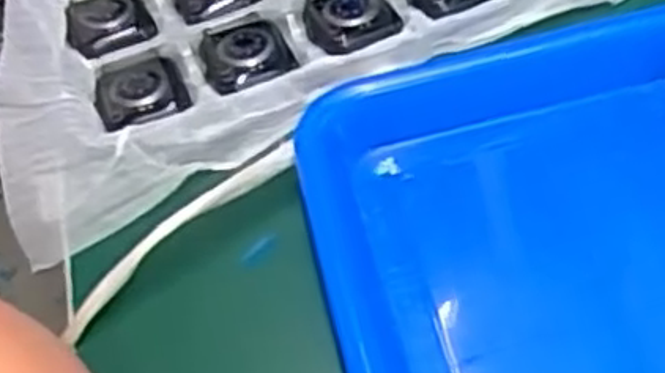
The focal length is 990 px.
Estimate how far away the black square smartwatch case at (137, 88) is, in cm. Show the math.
Opposite edges: (94, 104), (183, 80)
True span ~ 4.0 cm
Apparent span = sqrt((183 - 94)**2 + (104 - 80)**2) = 92 px
Distance from the camera = focal length * true span / apparent span = 990 * 4.0 / 92 = 43.0 cm
